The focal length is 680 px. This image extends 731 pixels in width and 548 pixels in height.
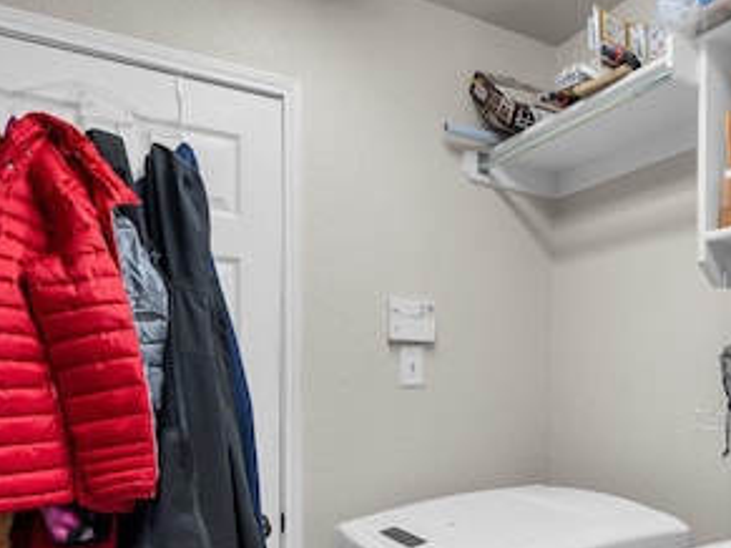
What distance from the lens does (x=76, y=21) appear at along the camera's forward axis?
6.12 ft

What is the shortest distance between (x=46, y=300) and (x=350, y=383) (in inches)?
33.9

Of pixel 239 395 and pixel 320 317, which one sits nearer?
pixel 239 395

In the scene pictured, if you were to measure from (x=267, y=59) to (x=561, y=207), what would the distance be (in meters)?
1.03

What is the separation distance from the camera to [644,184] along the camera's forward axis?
1.93 m

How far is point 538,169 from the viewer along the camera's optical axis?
89.5 inches

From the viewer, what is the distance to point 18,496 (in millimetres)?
1217

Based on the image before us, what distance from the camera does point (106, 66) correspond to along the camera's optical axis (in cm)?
188

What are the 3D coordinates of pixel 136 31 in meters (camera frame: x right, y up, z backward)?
(-0.53, 0.58, -1.91)

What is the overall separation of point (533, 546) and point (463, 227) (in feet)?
3.73

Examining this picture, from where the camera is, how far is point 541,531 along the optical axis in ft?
4.54

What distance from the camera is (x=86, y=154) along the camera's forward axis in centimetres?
153

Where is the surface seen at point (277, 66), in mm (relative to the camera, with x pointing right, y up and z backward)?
(-211, 549, -2029)

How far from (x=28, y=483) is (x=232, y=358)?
0.47 meters

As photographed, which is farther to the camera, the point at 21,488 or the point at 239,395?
the point at 239,395

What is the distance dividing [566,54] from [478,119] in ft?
1.44

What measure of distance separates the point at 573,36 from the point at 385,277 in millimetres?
1079

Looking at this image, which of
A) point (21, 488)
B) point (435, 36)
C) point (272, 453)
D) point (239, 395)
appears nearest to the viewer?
point (21, 488)

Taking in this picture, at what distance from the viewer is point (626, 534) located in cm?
132

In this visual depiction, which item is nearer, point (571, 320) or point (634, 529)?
point (634, 529)

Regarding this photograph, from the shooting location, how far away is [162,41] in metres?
1.93

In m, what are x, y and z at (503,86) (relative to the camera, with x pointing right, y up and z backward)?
(0.45, 0.58, -2.18)

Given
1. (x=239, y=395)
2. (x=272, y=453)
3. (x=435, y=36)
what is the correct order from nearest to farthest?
(x=239, y=395), (x=272, y=453), (x=435, y=36)
